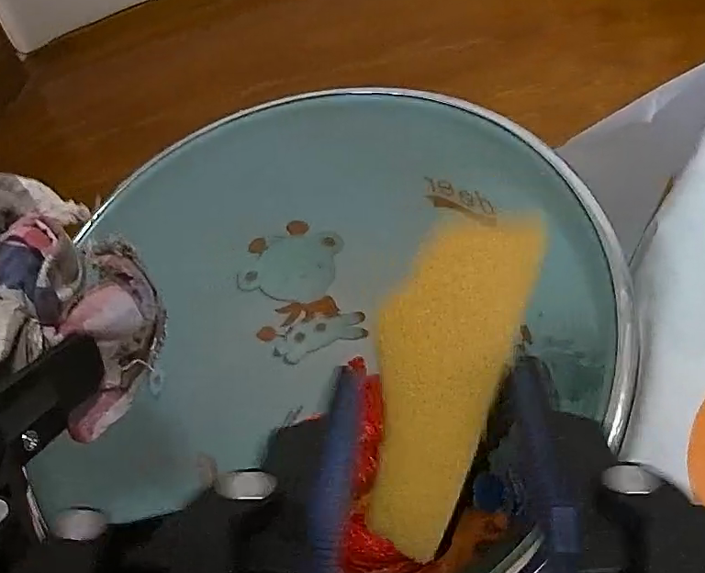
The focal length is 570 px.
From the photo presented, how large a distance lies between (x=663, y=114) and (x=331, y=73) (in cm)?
114.7

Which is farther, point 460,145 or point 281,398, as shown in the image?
point 281,398

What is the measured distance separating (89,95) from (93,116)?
0.486 ft

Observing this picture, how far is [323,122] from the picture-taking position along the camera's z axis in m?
0.24

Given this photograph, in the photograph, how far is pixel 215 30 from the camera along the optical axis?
63.69 inches

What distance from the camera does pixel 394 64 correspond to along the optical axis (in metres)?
1.28

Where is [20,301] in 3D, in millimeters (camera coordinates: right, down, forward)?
(-91, 6, 137)

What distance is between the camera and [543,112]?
3.538 feet

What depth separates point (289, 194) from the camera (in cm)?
27.9

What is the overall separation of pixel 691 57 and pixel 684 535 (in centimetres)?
136.8

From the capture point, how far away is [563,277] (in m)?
0.18

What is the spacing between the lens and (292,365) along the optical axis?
0.36 metres

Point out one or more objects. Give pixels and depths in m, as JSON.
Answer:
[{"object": "yellow sponge", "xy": [448, 360], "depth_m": 0.108}]

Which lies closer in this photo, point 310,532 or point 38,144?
point 310,532

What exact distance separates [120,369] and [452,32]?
1.37 meters

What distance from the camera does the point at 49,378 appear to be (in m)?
0.12

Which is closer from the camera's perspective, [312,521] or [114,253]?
[312,521]

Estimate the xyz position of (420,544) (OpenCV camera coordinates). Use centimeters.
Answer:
(1.2, 5.2, 10.5)
